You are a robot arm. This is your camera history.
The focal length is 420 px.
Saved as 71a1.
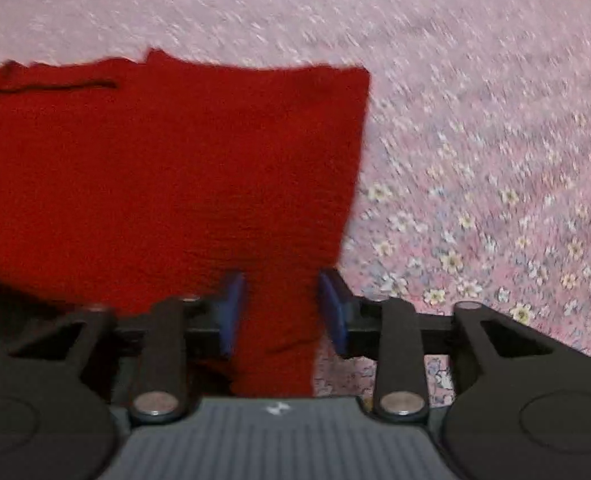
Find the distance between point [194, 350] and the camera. around 0.093 m
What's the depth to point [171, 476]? around 0.046 m
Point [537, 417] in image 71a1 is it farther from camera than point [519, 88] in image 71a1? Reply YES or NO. NO
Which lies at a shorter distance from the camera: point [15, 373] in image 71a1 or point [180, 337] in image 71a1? point [15, 373] in image 71a1
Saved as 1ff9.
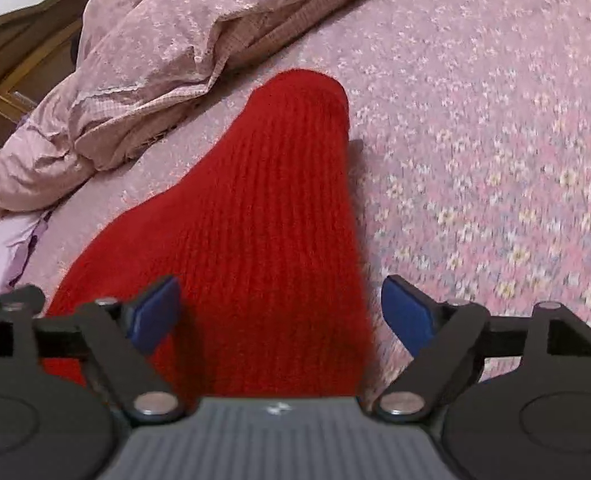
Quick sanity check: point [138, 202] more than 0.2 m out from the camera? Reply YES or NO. YES
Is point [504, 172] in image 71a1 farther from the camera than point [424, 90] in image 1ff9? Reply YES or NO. NO
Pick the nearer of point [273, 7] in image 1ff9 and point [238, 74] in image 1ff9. point [273, 7] in image 1ff9
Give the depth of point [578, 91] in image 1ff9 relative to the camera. around 0.200 m
